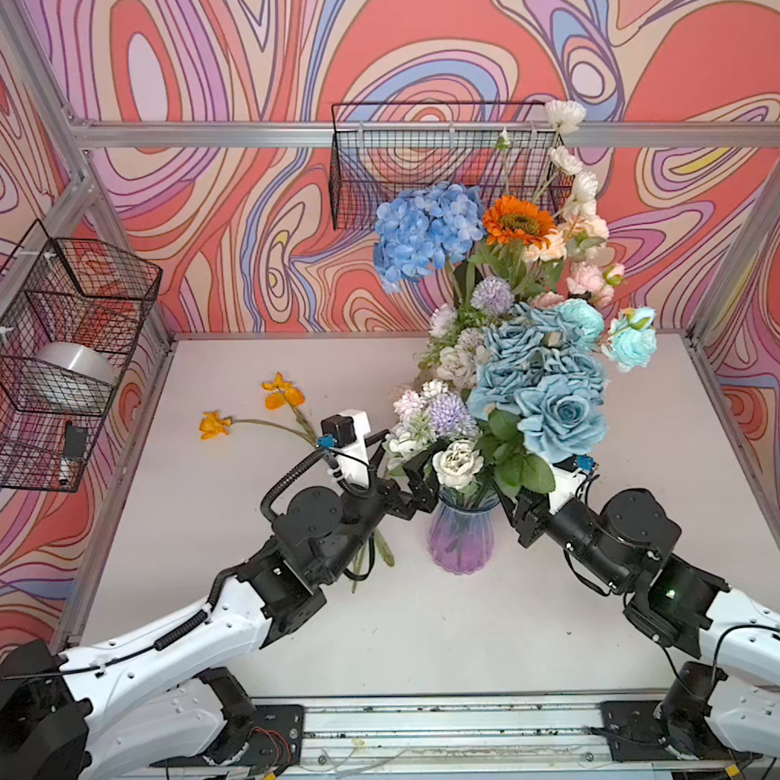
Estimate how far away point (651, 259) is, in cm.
115.5
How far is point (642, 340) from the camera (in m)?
0.70
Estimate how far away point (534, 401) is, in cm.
58.2
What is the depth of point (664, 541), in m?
0.55
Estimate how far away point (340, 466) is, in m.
0.64
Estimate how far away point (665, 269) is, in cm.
117.4
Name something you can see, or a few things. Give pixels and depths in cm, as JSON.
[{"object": "cream pink rose stem", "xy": [586, 236], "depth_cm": 85.5}, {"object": "blue hydrangea stem", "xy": [414, 235], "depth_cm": 72.6}]
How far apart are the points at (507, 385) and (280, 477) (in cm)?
26.6
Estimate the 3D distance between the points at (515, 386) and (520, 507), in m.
0.15
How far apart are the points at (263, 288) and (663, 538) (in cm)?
92.0
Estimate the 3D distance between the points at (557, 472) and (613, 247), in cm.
69.5
